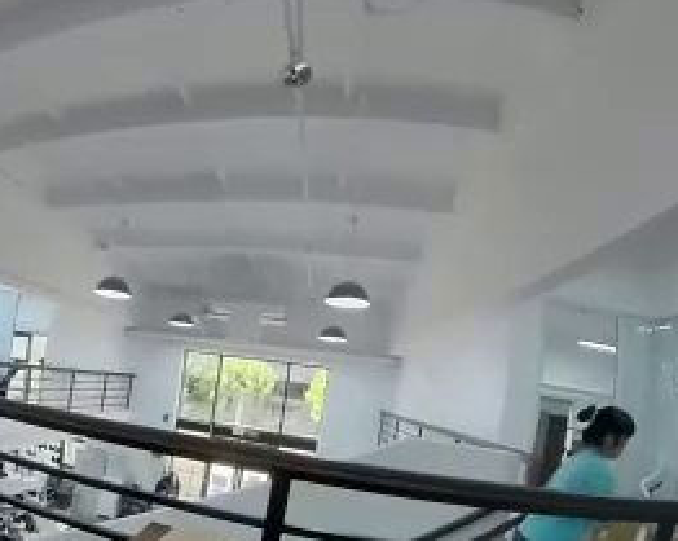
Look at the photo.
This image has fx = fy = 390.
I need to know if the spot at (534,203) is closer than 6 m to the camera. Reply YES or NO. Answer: YES
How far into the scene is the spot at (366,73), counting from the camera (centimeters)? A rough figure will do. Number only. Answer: 342
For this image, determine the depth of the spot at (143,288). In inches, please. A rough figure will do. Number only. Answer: 232
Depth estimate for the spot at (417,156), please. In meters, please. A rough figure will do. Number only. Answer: 4.44
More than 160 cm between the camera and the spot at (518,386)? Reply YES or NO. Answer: YES
